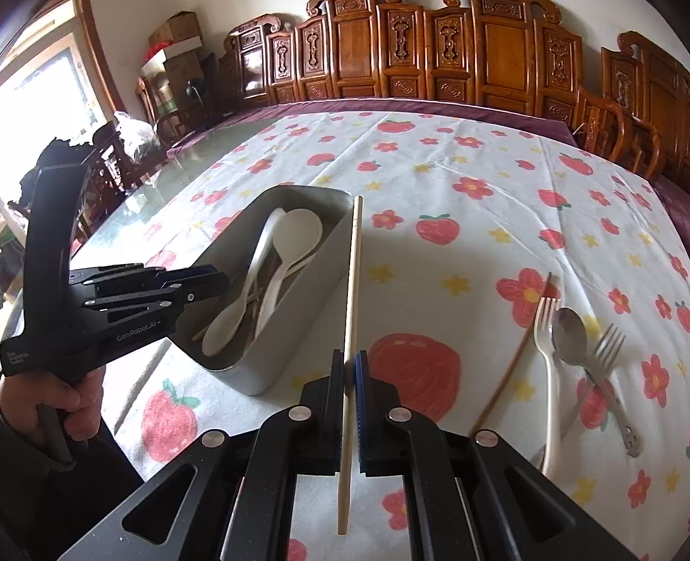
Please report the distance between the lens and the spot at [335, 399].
8.8 centimeters.
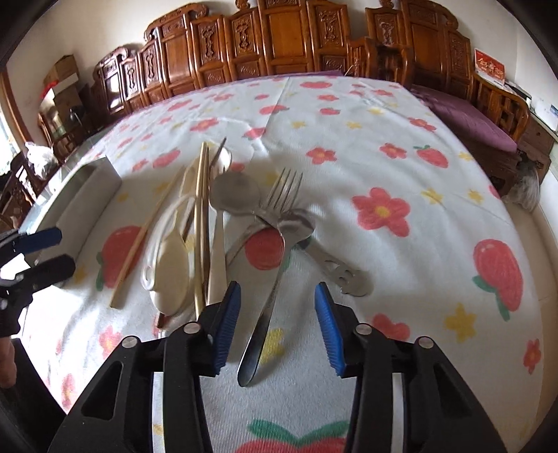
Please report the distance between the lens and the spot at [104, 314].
14.3 centimeters.
